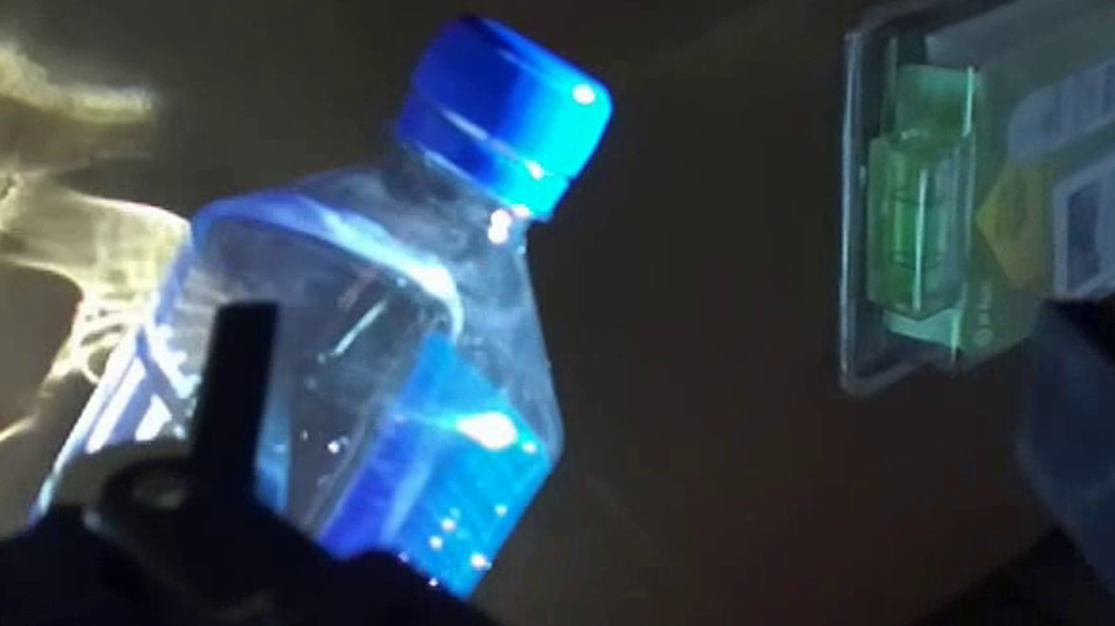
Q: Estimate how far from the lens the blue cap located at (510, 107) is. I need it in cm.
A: 21.3cm.
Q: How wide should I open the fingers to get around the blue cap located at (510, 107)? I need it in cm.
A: About 3.1cm across.
